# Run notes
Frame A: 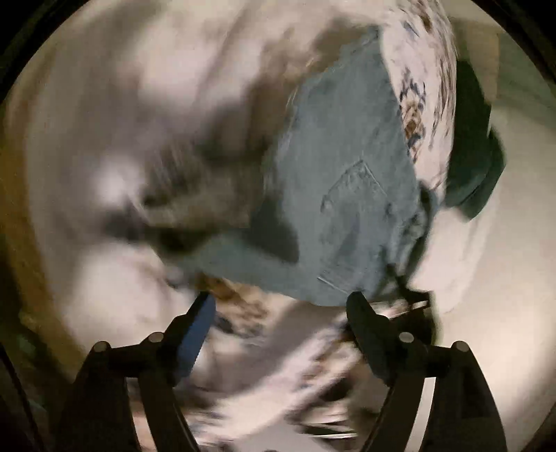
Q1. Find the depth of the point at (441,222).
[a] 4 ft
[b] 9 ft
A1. [a]

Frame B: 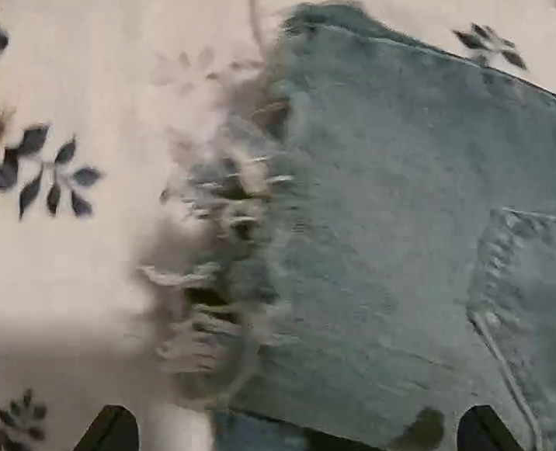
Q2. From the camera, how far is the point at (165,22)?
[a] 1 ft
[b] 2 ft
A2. [a]

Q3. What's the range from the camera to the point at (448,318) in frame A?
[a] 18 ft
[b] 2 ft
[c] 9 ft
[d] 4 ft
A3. [d]

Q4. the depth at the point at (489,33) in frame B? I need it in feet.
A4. 1 ft

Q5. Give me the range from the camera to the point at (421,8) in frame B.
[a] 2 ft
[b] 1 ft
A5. [b]

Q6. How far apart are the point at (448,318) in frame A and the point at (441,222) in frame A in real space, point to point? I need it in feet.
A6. 3 ft

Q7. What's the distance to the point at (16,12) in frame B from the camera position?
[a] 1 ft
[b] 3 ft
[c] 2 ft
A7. [a]

